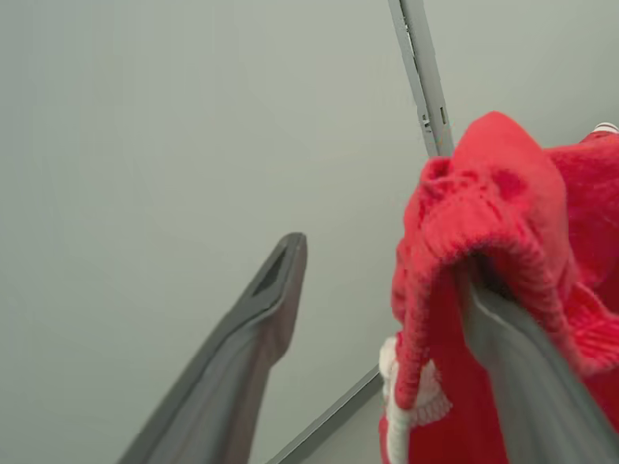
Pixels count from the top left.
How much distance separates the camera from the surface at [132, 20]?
The camera sees the surface at [132, 20] at a depth of 438 millimetres.
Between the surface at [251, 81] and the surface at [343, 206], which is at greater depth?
Seen from the camera, of the surface at [251, 81] and the surface at [343, 206] the further one is the surface at [343, 206].
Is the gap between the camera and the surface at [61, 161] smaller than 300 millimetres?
No
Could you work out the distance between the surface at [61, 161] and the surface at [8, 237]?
distance from the surface at [61, 161] to the surface at [8, 237] is roughly 91 millimetres
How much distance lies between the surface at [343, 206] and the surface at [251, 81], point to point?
The Euclidean distance from the surface at [343, 206] to the surface at [251, 81] measures 234 millimetres.
